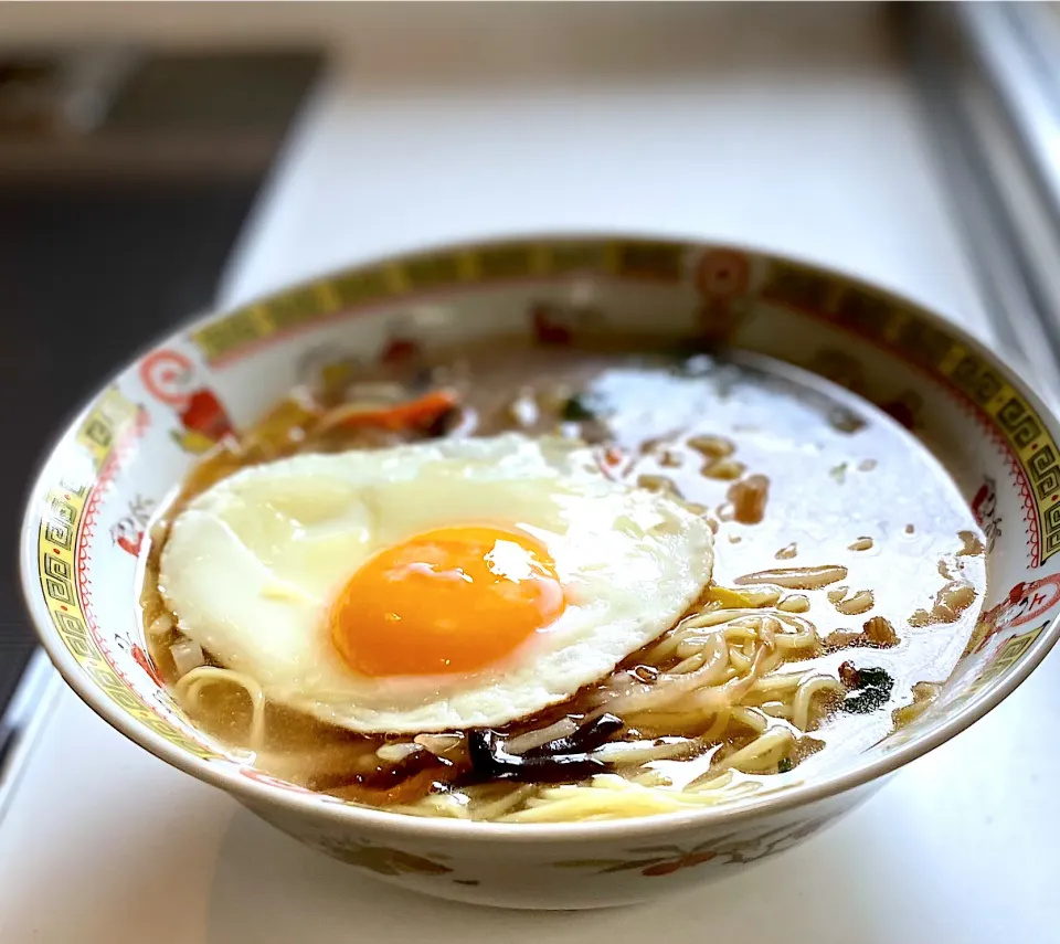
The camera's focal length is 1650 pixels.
From this vantage point, how far off is the fried egg at pixel (428, 580)? Report lengths in cm.
approximately 29.2 centimetres
How far from the spot at (396, 574) is the fried egg at pixel (428, 580)? Report lengths in cm.
approximately 0.6 centimetres
What is the depth value of the spot at (396, 574)? Report lengths in cm.
approximately 29.5 centimetres
How far would I have to move to get from the spot at (922, 562) to the spot at (152, 557) in a straight line? Report lengths in cm.
approximately 14.4 centimetres
What distance separates the spot at (152, 557) from the camera? Report lengths in cm.
approximately 31.2 centimetres
How far into the scene is the spot at (289, 565), counting from the camera? Report lengths in cm.
approximately 30.6 centimetres
what depth is the spot at (922, 562) at
Report lengths in cm.
approximately 30.4 centimetres
